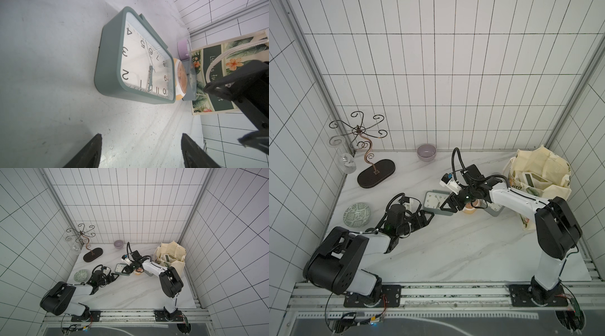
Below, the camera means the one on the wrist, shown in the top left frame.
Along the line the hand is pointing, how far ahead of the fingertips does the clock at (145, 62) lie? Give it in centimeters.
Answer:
7.2 centimeters
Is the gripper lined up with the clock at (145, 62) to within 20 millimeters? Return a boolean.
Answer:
false
